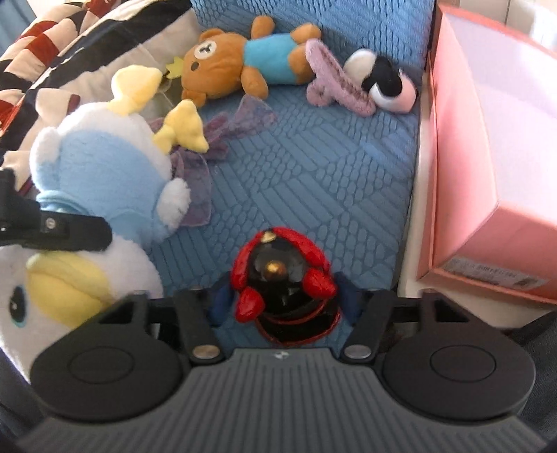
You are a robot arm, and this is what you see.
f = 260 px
### How far does the camera sit from the purple gauzy cloth at column 223, row 132?
28.9 centimetres

### quick q: the brown bear at column 236, row 59 under 70 centimetres from the cam?
Yes

### Is the point at column 252, row 258 or the blue quilted bed cover at column 313, row 157 the nearer one?
The point at column 252, row 258

### Estimate the camera's range to the point at column 373, row 111.
26.8 centimetres

### The point at column 220, row 37: less than 10 centimetres from camera?
No

